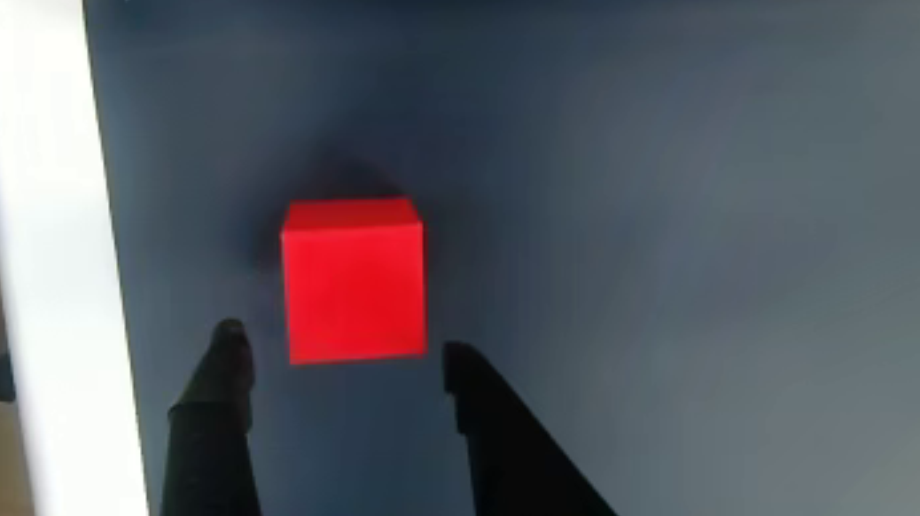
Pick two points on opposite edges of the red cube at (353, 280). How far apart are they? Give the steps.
Actual span ≈ 3.0 cm
Edges: (286, 283), (422, 277)
Apparent span = sqrt((422 - 286)^2 + (283 - 277)^2) = 136 px
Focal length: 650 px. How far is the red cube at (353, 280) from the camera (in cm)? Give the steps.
Depth = focal length * actual span / apparent span = 650 * 3.0 / 136 = 14.3 cm
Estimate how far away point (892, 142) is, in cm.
18.9
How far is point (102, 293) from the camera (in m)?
0.176
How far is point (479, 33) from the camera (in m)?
0.179
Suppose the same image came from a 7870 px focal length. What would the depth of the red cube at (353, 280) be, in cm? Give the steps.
Depth = focal length * actual span / apparent span = 7870 * 3.0 / 136 = 173.6 cm
